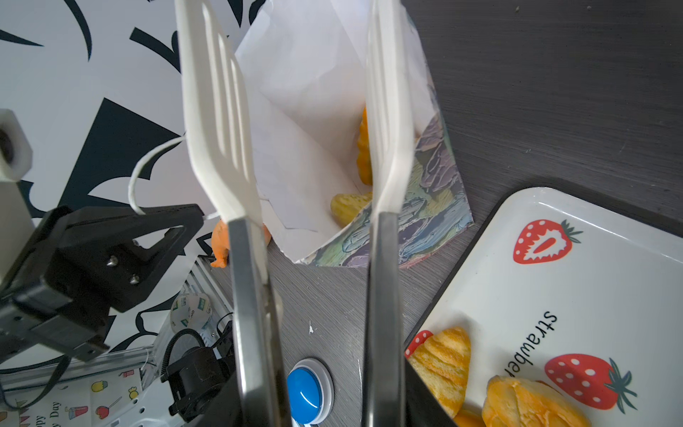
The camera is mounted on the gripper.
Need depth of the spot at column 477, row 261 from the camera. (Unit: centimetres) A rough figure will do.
31
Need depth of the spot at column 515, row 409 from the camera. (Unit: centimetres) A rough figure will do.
24
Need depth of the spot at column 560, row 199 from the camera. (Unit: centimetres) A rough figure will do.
28
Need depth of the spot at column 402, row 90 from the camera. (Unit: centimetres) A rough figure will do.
8
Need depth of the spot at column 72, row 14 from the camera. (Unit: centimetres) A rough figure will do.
34
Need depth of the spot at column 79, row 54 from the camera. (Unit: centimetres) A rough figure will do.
36
